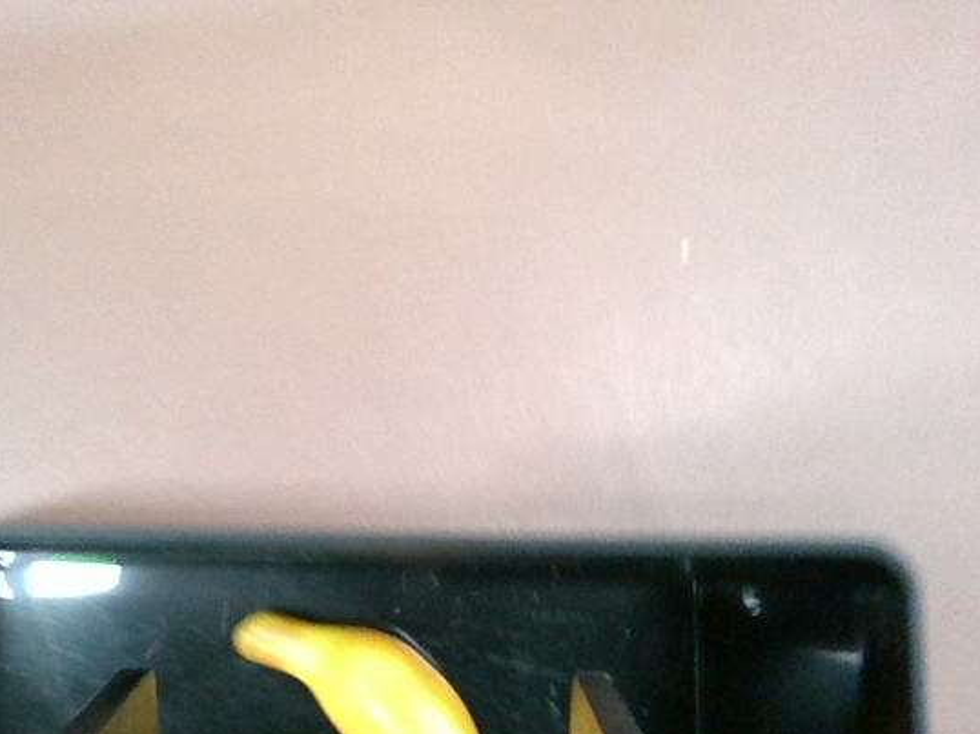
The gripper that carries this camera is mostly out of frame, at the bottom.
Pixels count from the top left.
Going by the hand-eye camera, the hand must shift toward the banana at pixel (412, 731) down.
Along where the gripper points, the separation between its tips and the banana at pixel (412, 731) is 5.6 centimeters.
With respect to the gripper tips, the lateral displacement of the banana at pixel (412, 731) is 1.2 centimeters right.
